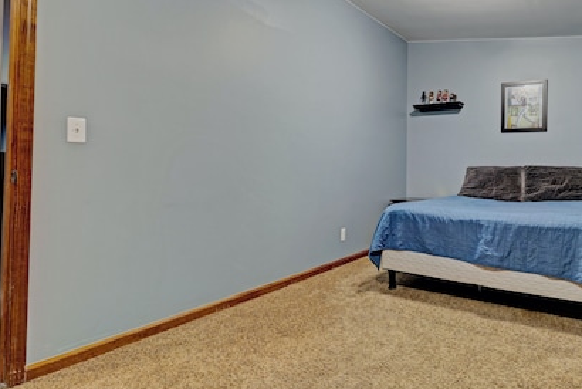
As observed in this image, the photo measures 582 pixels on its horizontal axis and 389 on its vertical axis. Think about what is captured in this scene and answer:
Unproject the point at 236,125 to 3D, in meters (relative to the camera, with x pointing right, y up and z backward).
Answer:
(-0.34, 0.45, -2.80)

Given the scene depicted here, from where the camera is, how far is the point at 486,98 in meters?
4.52

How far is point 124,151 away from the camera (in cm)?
223

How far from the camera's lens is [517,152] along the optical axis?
4.41m

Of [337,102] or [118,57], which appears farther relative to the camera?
[337,102]

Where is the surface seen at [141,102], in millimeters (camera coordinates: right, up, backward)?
(-758, 478, -2282)

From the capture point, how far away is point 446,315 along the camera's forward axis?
2.57 meters

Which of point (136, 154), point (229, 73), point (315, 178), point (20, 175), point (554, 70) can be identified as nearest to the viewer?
point (20, 175)

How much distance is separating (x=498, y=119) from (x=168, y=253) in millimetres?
3773

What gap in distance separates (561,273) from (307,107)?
212 centimetres

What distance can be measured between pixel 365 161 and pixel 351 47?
1107 mm

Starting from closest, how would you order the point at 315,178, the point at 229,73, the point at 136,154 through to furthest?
1. the point at 136,154
2. the point at 229,73
3. the point at 315,178

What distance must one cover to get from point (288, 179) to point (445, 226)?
46.7 inches

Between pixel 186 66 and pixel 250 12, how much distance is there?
686 mm

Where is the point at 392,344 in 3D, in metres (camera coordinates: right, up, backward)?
(0.53, -0.76, -2.19)

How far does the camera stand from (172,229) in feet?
8.13

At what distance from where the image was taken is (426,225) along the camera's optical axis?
293 cm

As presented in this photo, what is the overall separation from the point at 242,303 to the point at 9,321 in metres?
1.27

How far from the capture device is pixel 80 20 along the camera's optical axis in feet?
6.65

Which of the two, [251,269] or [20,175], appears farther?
[251,269]

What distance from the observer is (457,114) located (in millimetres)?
4707

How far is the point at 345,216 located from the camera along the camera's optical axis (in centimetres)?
394

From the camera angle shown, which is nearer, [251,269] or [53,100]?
[53,100]
